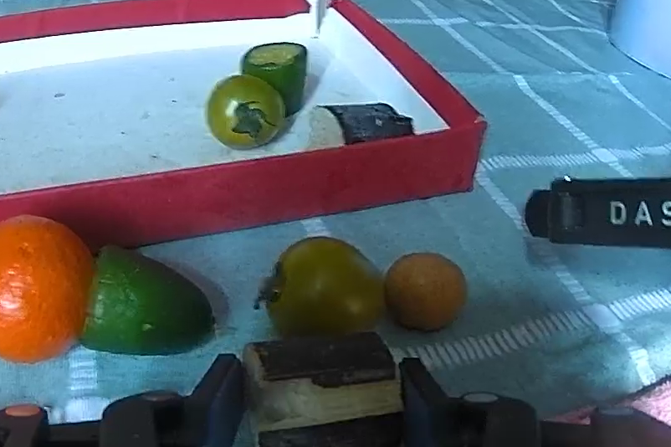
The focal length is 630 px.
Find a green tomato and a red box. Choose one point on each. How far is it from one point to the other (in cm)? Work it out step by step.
Green tomato: at (243, 112), depth ~ 26.1 cm
Red box: at (113, 52), depth ~ 34.6 cm
Difference in the image plane ~ 10.4 cm
Depth difference = 34.6 - 26.1 = 8.5 cm
Distance = sqrt(difference in the image plane**2 + depth difference**2) = sqrt(10.4**2 + 8.5**2) = 13.4 cm
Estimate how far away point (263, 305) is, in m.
0.20
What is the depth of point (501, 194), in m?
0.27
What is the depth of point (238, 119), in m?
0.26
